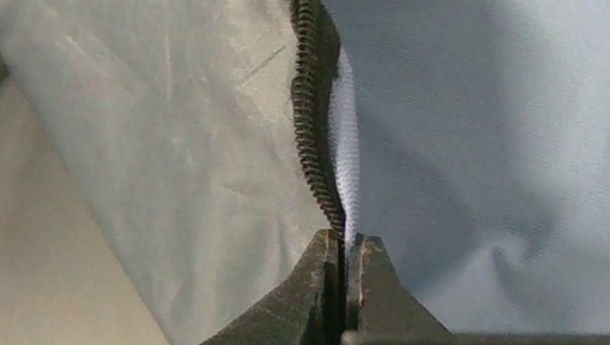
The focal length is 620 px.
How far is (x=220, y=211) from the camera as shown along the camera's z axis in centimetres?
21.4

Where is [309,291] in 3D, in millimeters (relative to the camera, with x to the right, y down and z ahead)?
(1, 20, 105)

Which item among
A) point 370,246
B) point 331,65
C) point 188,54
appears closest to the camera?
point 370,246

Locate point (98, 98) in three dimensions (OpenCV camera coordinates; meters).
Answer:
(-0.079, -0.029, 0.249)

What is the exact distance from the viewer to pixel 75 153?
0.842 feet

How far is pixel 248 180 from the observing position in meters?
0.21

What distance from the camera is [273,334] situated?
0.09m

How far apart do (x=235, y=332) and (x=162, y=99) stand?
0.16 m

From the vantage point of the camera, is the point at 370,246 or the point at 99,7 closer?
the point at 370,246

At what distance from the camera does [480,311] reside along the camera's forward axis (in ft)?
0.67

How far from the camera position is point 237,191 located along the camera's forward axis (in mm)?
210

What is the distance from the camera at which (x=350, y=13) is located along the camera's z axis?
253 mm

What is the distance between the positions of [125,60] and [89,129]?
0.03 m

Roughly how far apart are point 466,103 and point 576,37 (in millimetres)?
46

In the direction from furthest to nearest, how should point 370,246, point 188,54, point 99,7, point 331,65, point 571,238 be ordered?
point 99,7 → point 188,54 → point 571,238 → point 331,65 → point 370,246

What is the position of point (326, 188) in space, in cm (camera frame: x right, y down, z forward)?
(0.5, 0.4, 14.8)

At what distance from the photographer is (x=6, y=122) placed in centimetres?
31.4

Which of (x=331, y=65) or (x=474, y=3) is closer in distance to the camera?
(x=331, y=65)

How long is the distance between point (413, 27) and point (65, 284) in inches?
7.37

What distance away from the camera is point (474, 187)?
0.22 metres

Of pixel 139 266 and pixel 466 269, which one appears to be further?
pixel 139 266

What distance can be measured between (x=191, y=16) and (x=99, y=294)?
130 millimetres

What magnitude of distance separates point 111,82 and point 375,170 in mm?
107
